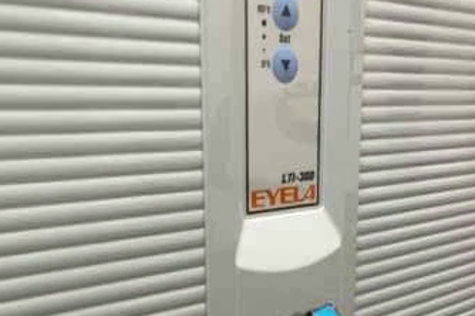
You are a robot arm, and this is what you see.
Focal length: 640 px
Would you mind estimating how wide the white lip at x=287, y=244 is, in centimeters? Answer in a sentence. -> The white lip at x=287, y=244 is approximately 2.3 centimeters in width.
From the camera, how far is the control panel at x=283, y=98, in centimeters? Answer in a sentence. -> Seen from the camera, the control panel at x=283, y=98 lies at a depth of 23.8 centimeters.
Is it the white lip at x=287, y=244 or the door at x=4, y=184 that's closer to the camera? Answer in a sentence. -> Depth-wise, of the white lip at x=287, y=244 and the door at x=4, y=184, the nearer is the door.
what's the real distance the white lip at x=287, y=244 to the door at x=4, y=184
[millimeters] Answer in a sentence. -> The vector from the white lip at x=287, y=244 to the door at x=4, y=184 has a length of 110 millimeters.
